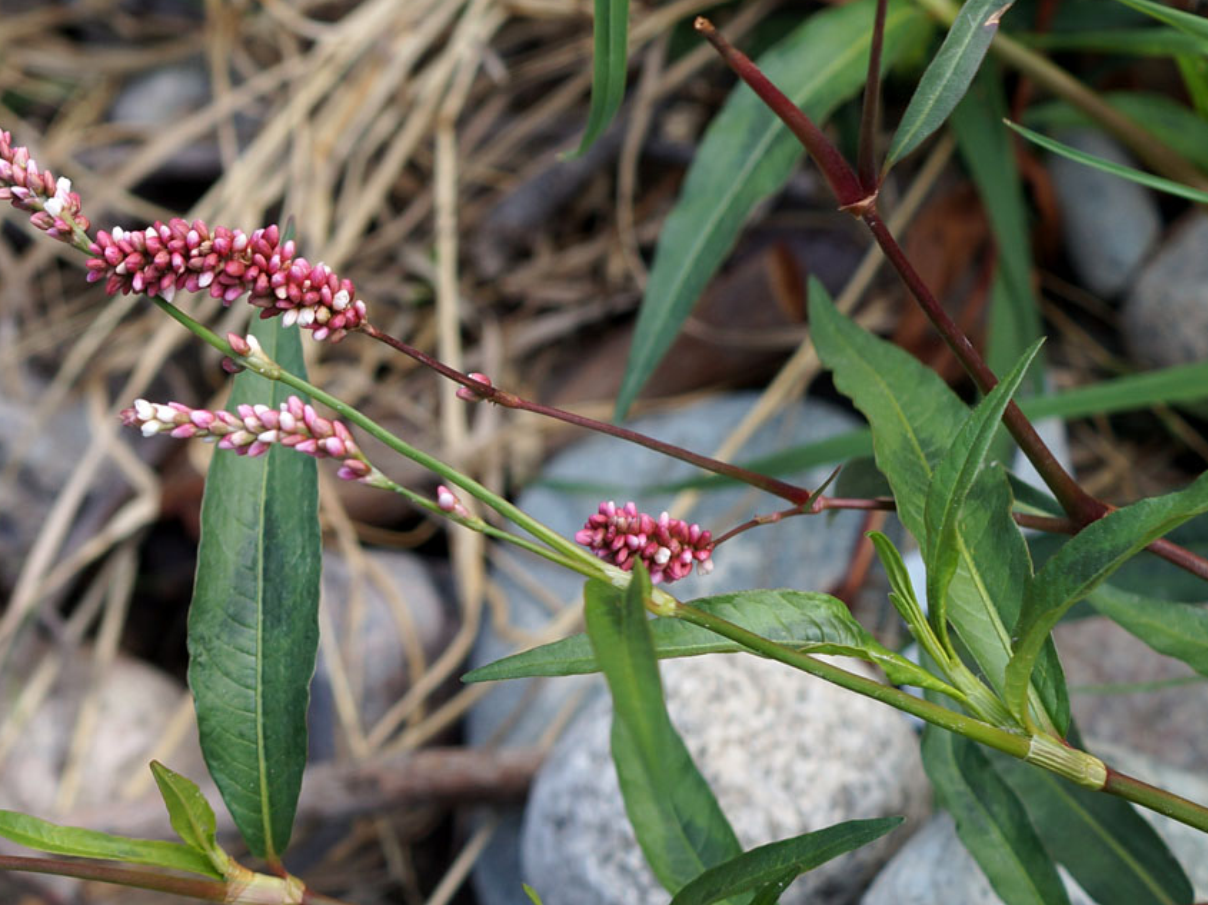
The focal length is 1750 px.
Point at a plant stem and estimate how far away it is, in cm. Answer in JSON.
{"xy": [591, 422], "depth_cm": 17.8}
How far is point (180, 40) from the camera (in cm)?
40.1
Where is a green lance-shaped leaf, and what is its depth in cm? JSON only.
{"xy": [258, 618], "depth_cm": 19.8}
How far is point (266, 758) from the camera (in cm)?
19.7
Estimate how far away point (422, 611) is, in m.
0.323
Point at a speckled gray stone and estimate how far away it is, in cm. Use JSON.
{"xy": [1102, 215], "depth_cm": 31.4}
